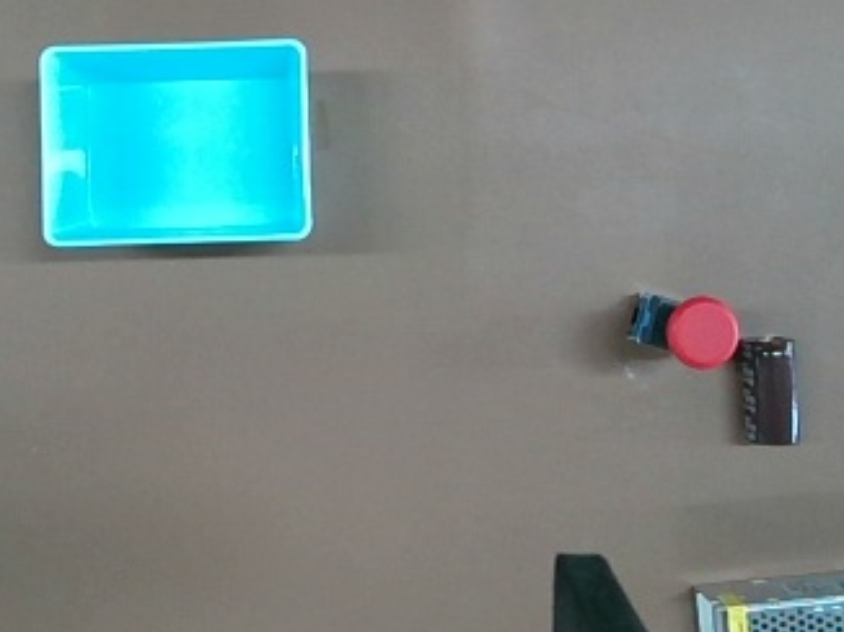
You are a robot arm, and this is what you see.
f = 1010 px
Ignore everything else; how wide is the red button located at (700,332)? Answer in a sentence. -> In reality, the red button located at (700,332) is 3.8 cm wide.
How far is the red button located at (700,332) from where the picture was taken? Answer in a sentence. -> The camera sees the red button located at (700,332) at a depth of 52.8 cm.
